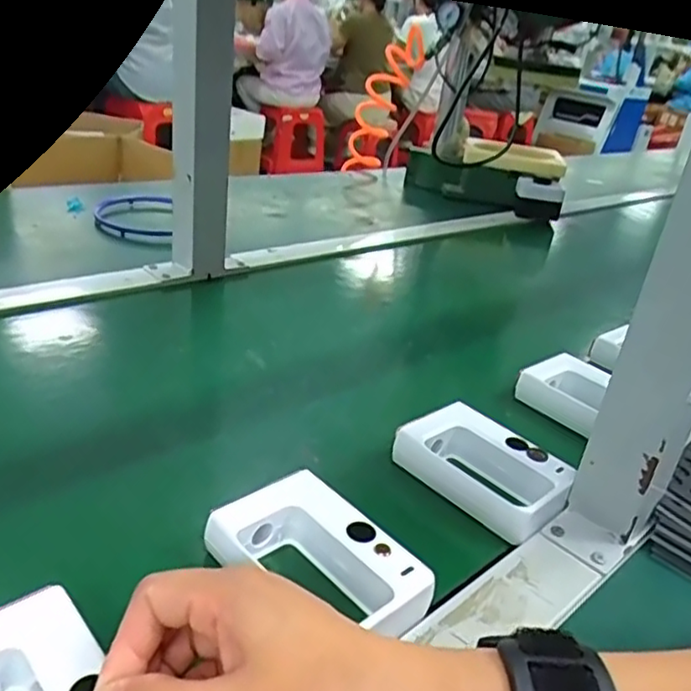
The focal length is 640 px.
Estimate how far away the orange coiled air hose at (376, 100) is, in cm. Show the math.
Opposite edges: (414, 25), (354, 168)
True size ~ 22.6 cm
Size in pixels = sqrt((414 - 354)**2 + (168 - 25)**2) = 155 px
Distance from the camera = focal length * true size / size in pixels = 640 * 22.6 / 155 = 93.3 cm
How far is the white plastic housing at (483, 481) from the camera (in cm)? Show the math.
Opposite edges: (412, 421), (555, 516)
True size ~ 10.5 cm
Size in pixels = sqrt((555 - 412)**2 + (516 - 421)**2) = 172 px
Distance from the camera = focal length * true size / size in pixels = 640 * 10.5 / 172 = 39.1 cm
